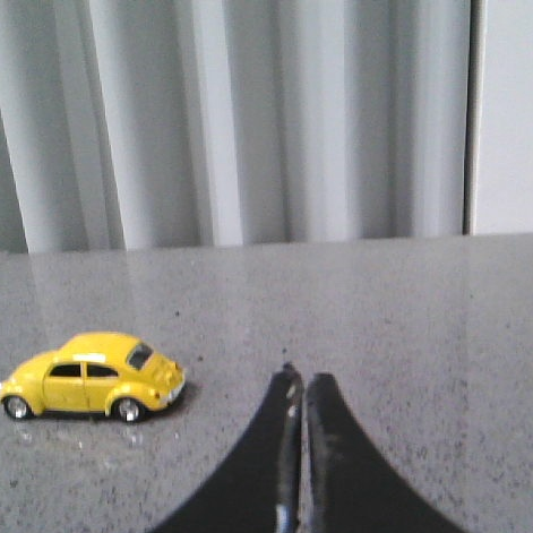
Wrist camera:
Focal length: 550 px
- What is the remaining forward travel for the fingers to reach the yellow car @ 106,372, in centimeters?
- 18.3 centimeters
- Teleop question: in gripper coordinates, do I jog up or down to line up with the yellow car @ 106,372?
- Down
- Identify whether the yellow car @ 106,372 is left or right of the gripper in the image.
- Left
